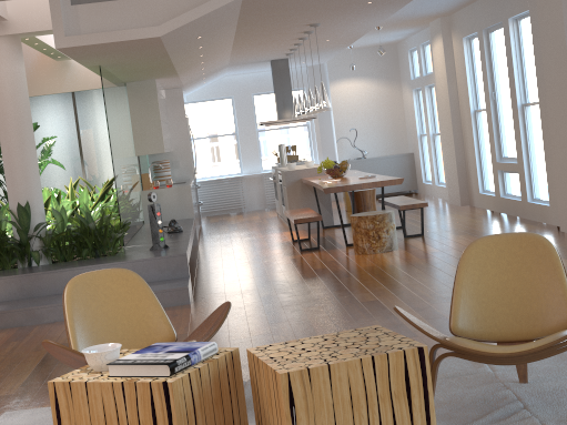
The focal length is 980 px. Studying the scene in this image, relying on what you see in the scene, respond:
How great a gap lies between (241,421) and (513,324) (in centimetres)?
137

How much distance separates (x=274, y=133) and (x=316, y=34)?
6.06m

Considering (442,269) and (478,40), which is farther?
(478,40)

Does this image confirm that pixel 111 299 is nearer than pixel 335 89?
Yes

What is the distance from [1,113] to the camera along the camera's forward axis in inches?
367

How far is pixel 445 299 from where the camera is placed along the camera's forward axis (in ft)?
23.4

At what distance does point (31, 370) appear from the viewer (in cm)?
643

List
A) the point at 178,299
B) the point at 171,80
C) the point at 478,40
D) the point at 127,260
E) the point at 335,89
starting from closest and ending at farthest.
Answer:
the point at 178,299, the point at 127,260, the point at 478,40, the point at 171,80, the point at 335,89

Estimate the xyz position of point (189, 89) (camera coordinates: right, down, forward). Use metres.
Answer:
(-1.60, -2.09, 16.62)

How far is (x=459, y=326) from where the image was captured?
4421 mm

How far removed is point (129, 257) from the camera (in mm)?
9083

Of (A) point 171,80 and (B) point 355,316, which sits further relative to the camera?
(A) point 171,80

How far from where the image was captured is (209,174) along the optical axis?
60.2 feet

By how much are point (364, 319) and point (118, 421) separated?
343 centimetres

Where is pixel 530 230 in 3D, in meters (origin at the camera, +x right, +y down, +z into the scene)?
(2.63, 0.19, 10.47)

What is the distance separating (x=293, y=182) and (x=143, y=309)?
8497 millimetres

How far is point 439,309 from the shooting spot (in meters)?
6.80

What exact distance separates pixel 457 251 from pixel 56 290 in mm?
3811

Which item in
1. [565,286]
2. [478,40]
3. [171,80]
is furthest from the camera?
[171,80]

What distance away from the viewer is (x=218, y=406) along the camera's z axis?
3676 millimetres

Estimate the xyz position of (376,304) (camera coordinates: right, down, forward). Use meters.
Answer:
(0.69, 0.68, 7.26)

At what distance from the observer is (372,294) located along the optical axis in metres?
7.71

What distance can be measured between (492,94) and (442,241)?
9.26 feet
